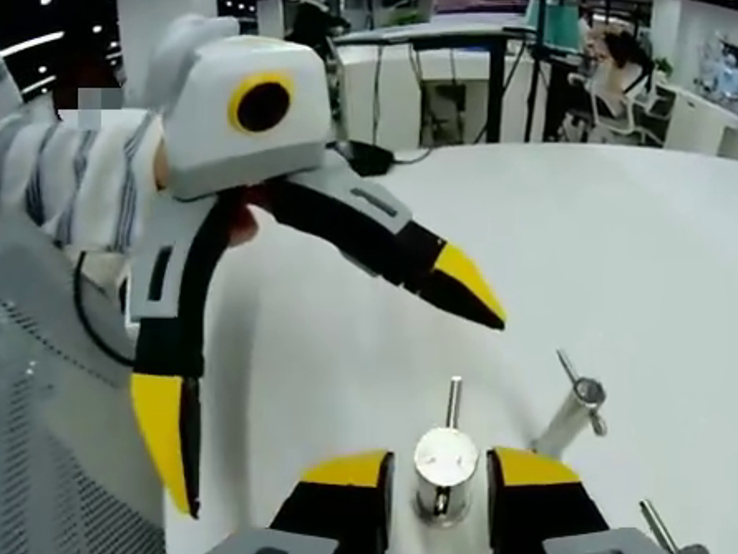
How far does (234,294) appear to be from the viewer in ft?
0.855

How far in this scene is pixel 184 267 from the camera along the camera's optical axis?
0.408 ft

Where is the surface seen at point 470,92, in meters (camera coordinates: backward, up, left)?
(-2.037, 1.242, -0.620)

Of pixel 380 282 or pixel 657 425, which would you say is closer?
pixel 657 425

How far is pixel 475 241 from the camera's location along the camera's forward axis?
0.279m

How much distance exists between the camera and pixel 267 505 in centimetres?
13.9

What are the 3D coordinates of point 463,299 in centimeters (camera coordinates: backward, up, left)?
(-16.2, -1.1, -4.5)

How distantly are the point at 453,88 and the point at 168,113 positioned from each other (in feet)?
7.819

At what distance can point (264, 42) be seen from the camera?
0.119 metres

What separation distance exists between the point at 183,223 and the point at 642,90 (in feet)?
7.854

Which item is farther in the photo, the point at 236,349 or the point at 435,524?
the point at 236,349

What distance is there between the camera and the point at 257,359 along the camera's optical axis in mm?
210

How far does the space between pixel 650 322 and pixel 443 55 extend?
1.910 m

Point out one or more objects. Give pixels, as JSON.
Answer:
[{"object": "cotter pin", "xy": [455, 397]}]

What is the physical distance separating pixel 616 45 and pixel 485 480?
230.5cm

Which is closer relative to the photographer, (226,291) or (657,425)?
(657,425)

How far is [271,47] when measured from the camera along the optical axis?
11.2 cm

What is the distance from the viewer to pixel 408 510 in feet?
0.433
